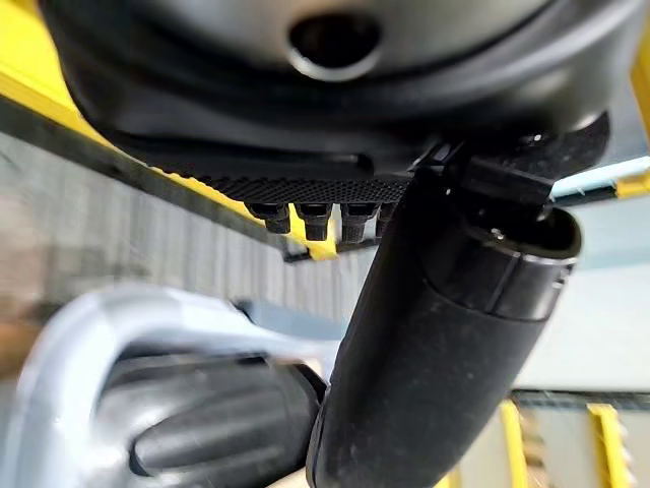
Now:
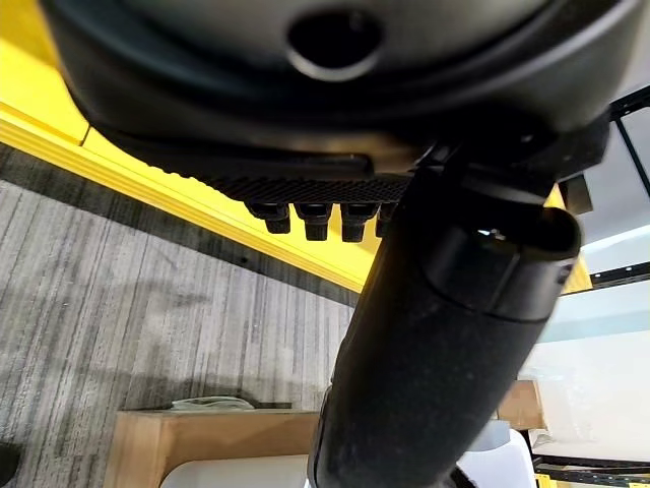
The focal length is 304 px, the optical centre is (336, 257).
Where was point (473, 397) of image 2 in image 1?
on the gripper
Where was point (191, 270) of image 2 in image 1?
[18, 180]
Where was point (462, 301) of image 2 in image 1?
on the gripper
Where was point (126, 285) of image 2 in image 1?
out of view
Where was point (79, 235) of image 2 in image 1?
out of view
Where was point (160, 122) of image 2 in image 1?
on the gripper
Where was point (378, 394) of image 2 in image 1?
on the gripper
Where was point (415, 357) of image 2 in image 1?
on the gripper
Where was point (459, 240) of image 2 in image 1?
on the gripper
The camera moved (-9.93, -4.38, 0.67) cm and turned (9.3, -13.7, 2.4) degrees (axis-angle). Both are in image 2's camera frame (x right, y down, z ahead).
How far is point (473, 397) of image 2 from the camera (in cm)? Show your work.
Match in image 1: it moves with the camera, so can't triangulate
Depth by eye ≈ 7.3 cm
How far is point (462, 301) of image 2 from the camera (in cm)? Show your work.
Match in image 1: it moves with the camera, so can't triangulate
Depth by eye ≈ 6.4 cm
